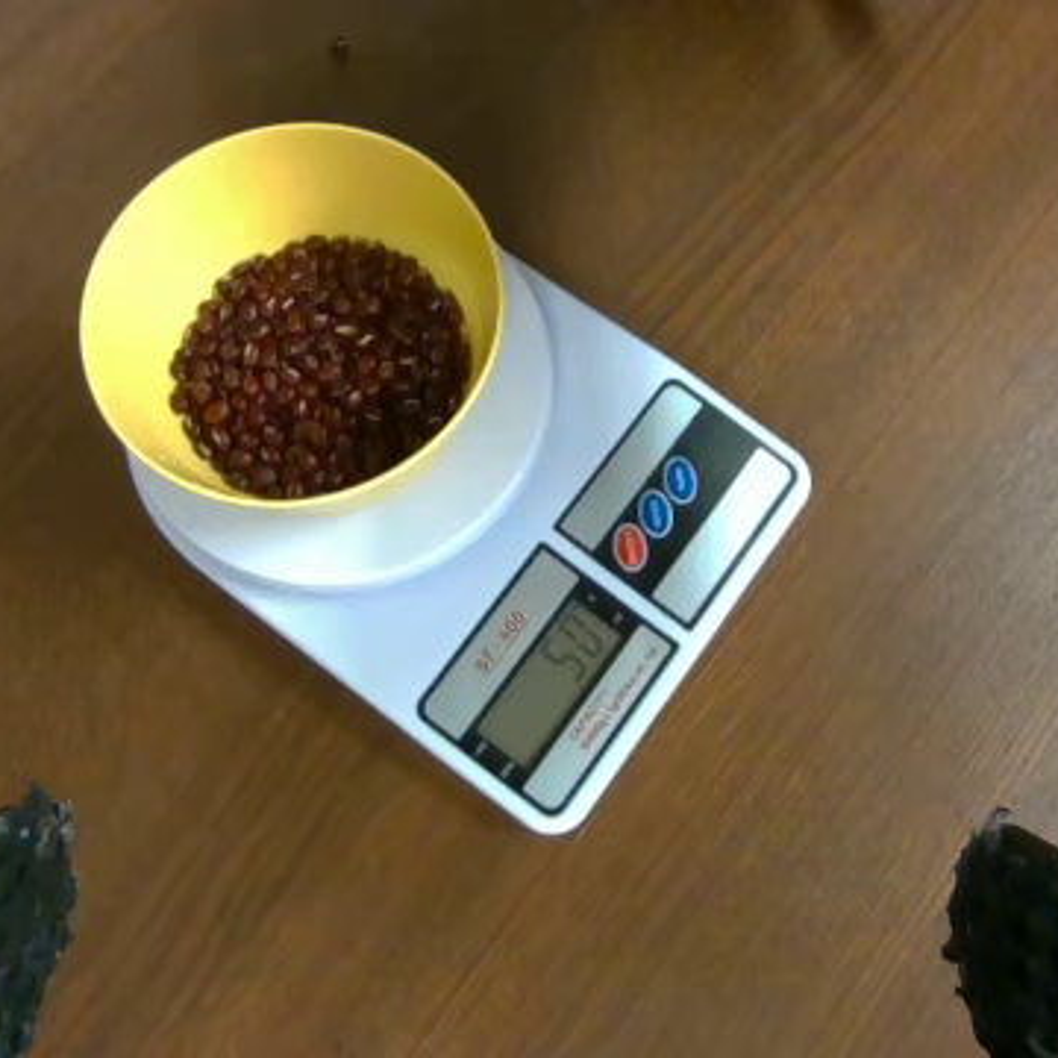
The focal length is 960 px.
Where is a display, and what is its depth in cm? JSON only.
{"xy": [580, 642], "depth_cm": 30.7}
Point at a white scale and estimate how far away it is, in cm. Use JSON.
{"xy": [509, 601], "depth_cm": 30.8}
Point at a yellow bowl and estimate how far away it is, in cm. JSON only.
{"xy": [295, 180], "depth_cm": 29.8}
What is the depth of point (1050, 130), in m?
0.38
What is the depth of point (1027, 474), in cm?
34.1
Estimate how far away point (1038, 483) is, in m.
0.34
